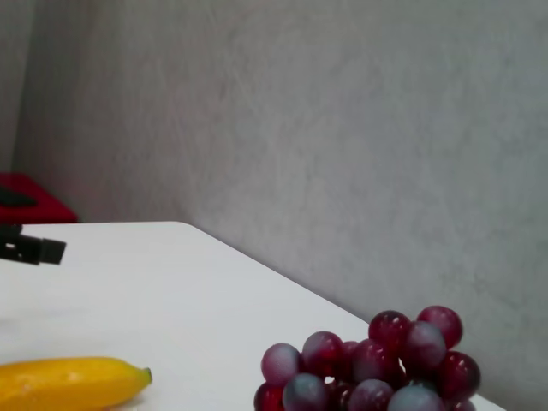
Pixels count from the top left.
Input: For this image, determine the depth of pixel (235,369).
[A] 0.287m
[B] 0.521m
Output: B
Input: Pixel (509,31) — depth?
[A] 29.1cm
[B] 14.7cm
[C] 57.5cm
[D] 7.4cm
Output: C
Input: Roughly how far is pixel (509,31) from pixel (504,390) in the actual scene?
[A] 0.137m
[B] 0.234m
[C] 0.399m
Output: C
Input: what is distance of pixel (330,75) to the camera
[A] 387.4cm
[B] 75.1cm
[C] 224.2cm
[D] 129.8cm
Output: B
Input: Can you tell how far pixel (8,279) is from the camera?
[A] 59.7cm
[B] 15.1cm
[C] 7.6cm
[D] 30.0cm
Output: A
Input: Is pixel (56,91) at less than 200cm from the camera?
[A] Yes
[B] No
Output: A
